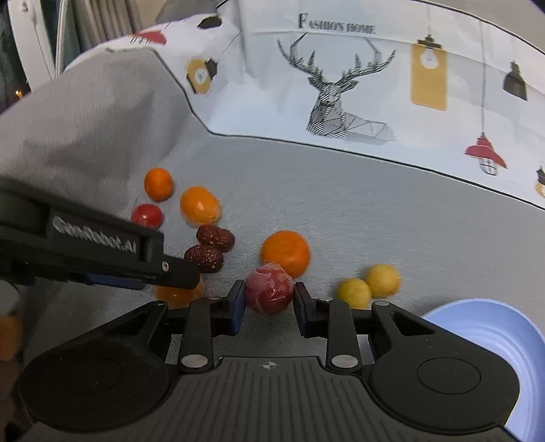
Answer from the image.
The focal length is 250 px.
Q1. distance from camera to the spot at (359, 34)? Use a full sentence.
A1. The spot at (359, 34) lies at roughly 307mm from the camera.

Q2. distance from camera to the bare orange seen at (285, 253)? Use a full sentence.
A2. The bare orange seen at (285, 253) lies at roughly 184mm from the camera.

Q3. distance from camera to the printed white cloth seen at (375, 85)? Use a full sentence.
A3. The printed white cloth seen at (375, 85) lies at roughly 325mm from the camera.

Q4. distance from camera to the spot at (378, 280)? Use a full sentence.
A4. The spot at (378, 280) lies at roughly 173mm from the camera.

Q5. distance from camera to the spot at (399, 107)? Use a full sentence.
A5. The spot at (399, 107) lies at roughly 315mm from the camera.

